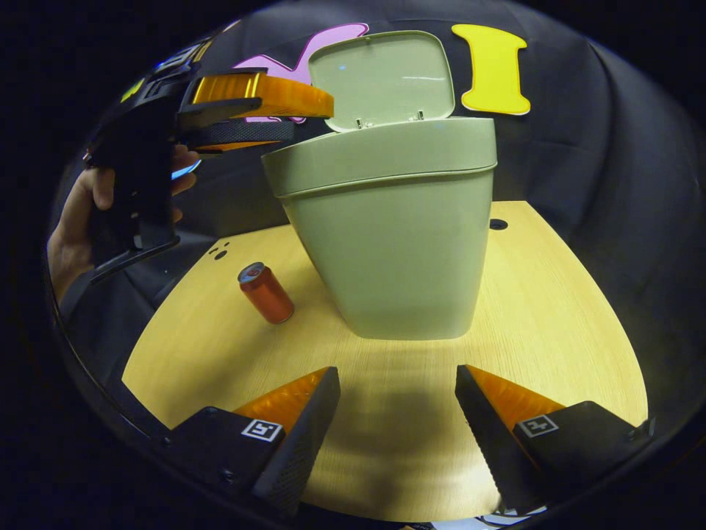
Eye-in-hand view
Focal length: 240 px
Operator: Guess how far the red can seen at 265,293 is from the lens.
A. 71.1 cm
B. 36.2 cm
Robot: B.
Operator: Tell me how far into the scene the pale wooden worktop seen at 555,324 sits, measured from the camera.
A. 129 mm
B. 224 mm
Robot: B.
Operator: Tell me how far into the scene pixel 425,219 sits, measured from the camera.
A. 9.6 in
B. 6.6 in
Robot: B.
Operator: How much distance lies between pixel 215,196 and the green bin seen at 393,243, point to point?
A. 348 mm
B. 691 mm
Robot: B.
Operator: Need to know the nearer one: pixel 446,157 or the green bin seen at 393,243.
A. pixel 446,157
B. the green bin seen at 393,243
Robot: A.
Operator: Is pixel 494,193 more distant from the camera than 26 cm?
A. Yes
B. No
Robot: A.
